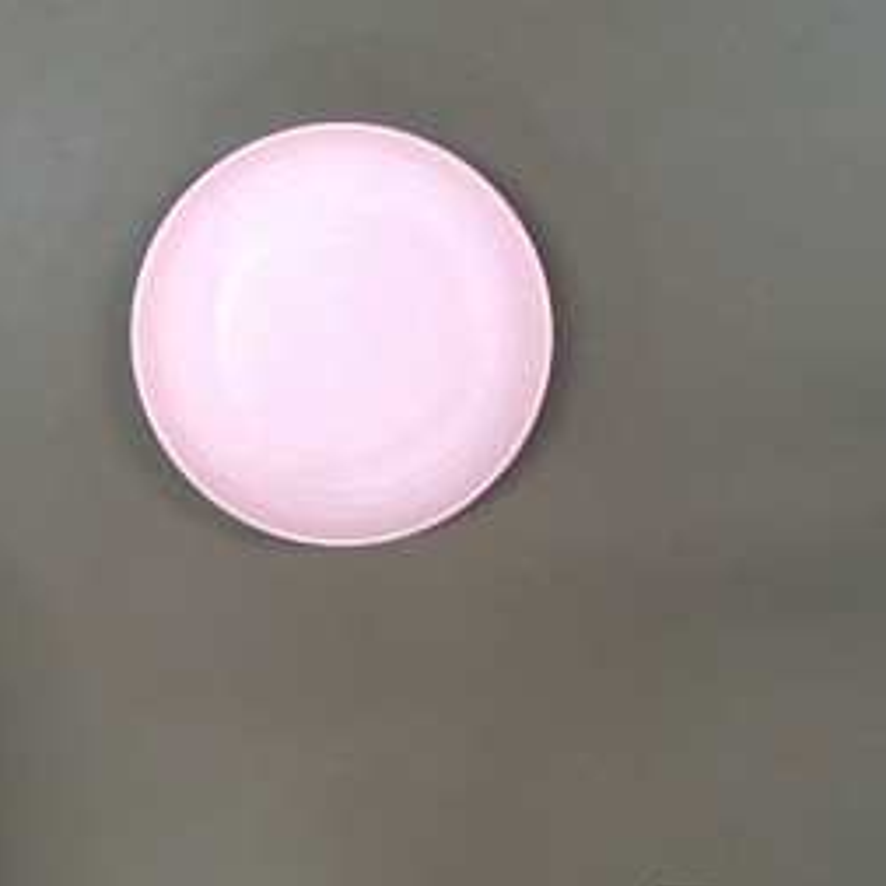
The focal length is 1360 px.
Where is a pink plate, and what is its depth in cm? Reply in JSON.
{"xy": [344, 302], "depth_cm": 65.7}
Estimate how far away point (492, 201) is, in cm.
63.4
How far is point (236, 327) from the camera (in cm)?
66.0
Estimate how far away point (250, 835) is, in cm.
70.4
